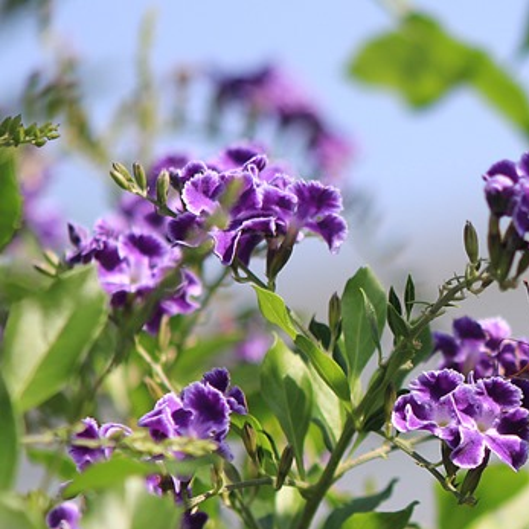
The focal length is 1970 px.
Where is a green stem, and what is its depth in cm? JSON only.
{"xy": [304, 526], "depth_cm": 44.6}
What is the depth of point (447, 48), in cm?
78.8
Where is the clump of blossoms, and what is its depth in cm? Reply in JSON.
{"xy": [162, 426], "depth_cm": 43.5}
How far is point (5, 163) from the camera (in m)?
0.427
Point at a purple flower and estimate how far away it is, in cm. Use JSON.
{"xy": [253, 209], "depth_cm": 46.5}
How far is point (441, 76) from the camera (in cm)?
81.5
